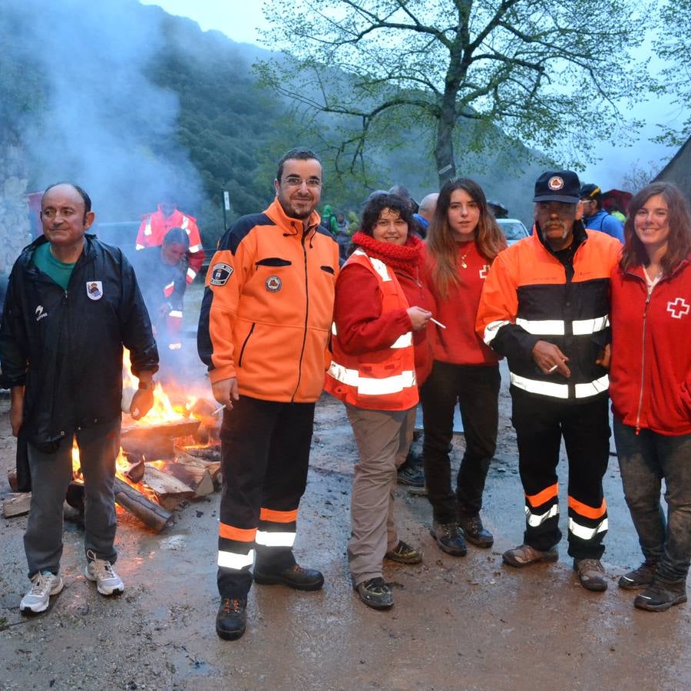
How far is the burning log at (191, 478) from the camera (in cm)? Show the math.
Opposite edges: (172, 461), (210, 494)
Physical span ~ 35.9 cm
Apparent span = sqrt((210 - 172)**2 + (494 - 461)**2) = 50 px
Focal length ~ 690 px
Depth = focal length * physical span / apparent span = 690 * 35.9 / 50 = 495.4 cm
